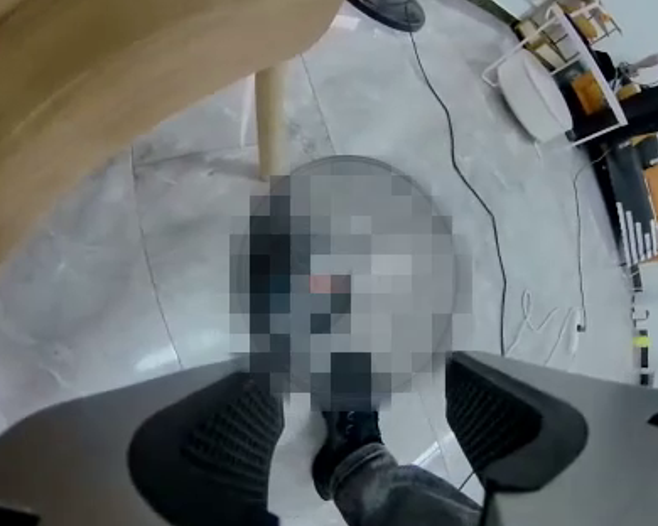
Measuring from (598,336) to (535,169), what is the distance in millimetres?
1080

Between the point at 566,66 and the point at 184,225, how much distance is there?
9.967 feet

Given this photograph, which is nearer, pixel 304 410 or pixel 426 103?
pixel 304 410

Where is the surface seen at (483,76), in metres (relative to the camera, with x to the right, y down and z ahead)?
(0.668, -0.826, 0.818)

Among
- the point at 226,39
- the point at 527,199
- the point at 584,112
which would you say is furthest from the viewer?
the point at 584,112

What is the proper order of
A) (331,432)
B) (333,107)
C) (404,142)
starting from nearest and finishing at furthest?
(331,432)
(333,107)
(404,142)

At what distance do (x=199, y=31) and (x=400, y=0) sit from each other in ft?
3.630

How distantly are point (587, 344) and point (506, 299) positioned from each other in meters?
0.869

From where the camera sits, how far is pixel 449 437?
1.839ft

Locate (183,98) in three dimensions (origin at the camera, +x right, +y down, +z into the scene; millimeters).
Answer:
(-83, -86, 115)

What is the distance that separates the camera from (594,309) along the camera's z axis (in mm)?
989

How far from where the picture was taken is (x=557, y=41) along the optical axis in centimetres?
124.1

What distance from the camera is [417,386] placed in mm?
545

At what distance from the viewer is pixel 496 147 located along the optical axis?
0.774m

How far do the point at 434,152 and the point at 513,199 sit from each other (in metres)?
0.410

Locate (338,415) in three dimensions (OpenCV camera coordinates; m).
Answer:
(0.010, 0.276, 0.434)

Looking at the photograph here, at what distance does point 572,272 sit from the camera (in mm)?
901

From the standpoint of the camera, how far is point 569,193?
101.1 centimetres

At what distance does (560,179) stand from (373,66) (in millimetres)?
1203

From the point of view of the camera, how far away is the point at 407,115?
2.044ft

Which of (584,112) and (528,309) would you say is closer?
(528,309)

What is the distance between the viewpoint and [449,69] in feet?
2.429

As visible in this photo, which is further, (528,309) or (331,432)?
(528,309)
